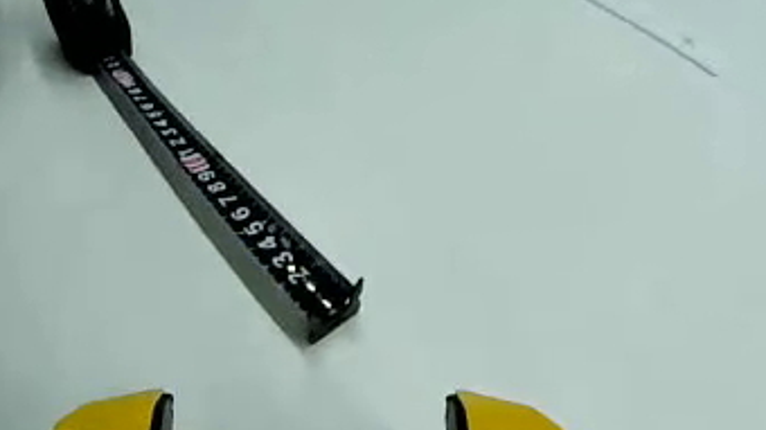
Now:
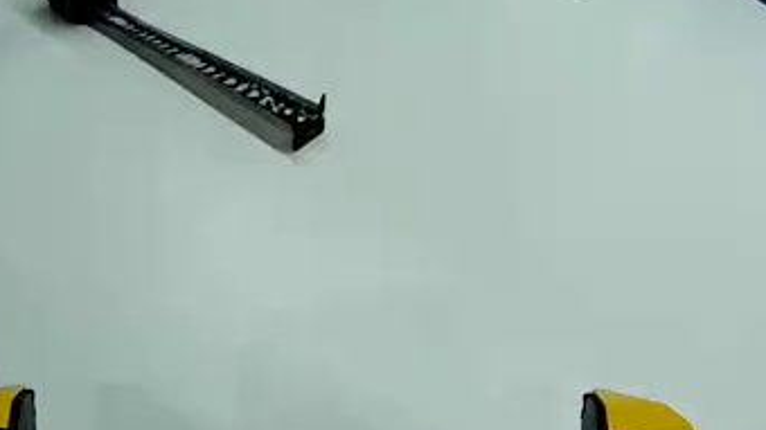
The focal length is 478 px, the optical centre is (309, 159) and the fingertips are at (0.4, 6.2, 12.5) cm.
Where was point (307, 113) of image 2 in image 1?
[336, 294]
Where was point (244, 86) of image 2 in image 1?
[257, 227]
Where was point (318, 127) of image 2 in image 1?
[347, 311]
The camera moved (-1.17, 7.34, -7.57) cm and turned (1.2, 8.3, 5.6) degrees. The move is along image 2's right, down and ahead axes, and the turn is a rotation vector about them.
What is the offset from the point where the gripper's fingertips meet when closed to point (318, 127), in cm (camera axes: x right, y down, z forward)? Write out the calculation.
Same point in image 1: (347, 311)
Lens distortion: small
Corrected for the turn = (347, 311) rotated by (-1.2, -8.3, -5.6) degrees = (293, 321)
Parallax in y = 321 − 127 = 194 px
Pixels from centre = 321 − 159 = 162 px
Depth = (focal length × move down − pixels from centre × move ahead) ÷ parallax = (478 × 7.34 − 162 × (-7.57)) ÷ 194 = (3508.52 − (-1226.34)) ÷ 194 = 4734.86 ÷ 194 = 24.4 cm
Right of the camera = (x − centre x) × depth ÷ focal length = (318 − 309) × 24.4 ÷ 478 = 0.5 cm
Down from the camera = (y − centre y) × depth ÷ focal length = (127 − 159) × 24.4 ÷ 478 = -1.6 cm
Offset = (right, down, depth) − fingertips = (0.5, -1.6, 24.4) − (0.4, 6.2, 12.5) = (0.1, -7.8, 11.9) cm
Is that point where the fingertips would close? no
